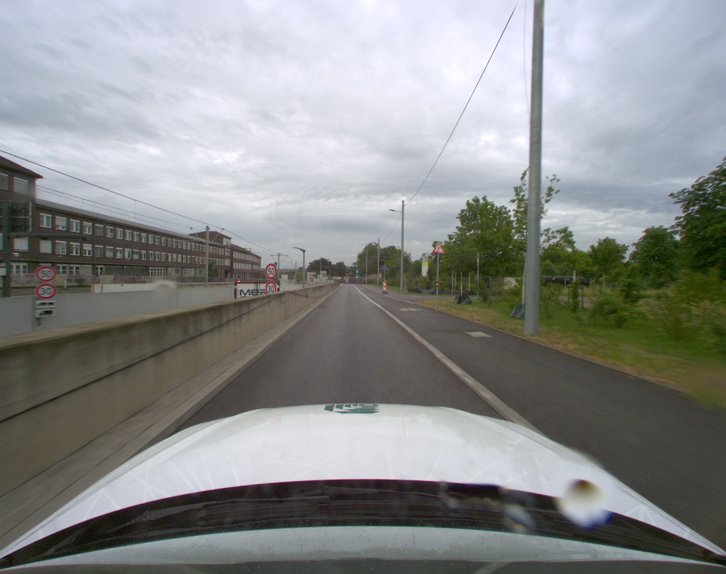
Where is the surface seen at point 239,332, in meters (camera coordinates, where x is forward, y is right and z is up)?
(6.80, -2.61, -0.94)

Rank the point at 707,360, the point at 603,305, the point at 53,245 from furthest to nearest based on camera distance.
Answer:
the point at 53,245
the point at 603,305
the point at 707,360

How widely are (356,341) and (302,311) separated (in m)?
6.99

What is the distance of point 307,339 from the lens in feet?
28.0

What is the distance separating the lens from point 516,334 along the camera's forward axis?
341 inches

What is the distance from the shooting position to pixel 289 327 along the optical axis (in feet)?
32.5

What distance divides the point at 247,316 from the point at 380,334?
11.8 feet

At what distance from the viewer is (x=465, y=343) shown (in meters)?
7.54

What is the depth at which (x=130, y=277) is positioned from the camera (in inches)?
2406

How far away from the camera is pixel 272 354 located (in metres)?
6.79

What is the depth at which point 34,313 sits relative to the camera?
11.7m

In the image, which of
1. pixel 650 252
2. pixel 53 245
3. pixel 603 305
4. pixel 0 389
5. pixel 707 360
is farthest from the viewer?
pixel 650 252

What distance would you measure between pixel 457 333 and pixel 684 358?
14.0ft

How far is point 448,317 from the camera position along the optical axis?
1288cm

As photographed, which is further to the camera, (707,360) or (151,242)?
(151,242)

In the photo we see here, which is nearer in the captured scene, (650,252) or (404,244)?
(404,244)

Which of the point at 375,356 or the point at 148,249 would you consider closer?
the point at 375,356

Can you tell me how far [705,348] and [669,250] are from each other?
3194 inches

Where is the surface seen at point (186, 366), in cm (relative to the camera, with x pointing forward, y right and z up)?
(456, -250, -110)

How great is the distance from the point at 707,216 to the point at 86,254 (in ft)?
273

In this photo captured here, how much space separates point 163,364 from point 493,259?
6041cm

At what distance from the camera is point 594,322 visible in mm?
11965

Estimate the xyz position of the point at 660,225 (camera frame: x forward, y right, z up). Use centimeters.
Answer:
(7125, 6115, 1264)
